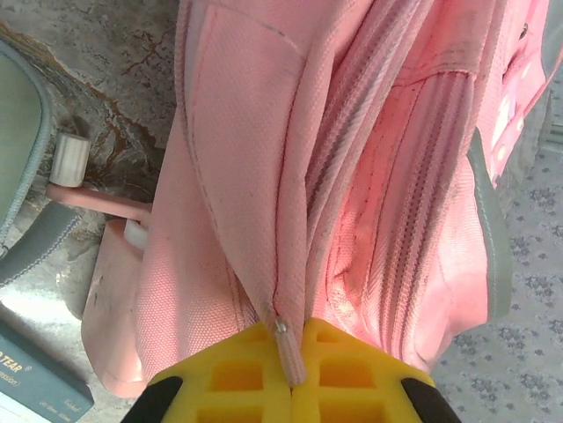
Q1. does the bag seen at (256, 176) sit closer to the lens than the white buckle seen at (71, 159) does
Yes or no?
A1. yes

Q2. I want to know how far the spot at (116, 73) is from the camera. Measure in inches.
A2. Approximately 6 inches.

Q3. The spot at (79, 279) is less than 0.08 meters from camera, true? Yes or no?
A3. no

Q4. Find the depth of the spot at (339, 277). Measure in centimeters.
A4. That's 12 centimeters.

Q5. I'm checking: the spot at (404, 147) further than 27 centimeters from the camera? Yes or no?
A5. no

